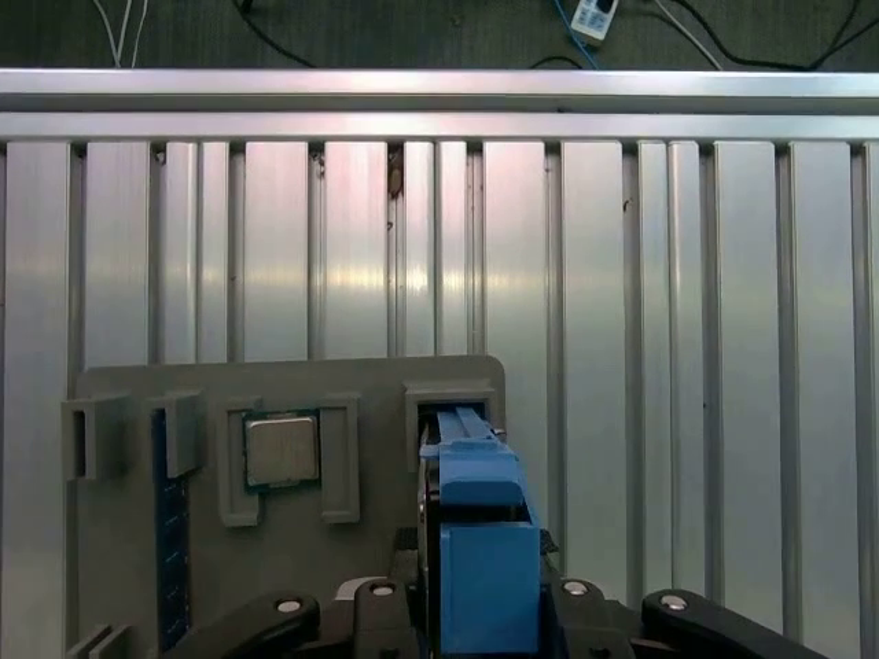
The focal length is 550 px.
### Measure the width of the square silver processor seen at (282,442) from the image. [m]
0.03 m wide.

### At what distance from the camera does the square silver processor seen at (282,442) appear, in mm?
The depth is 254 mm.

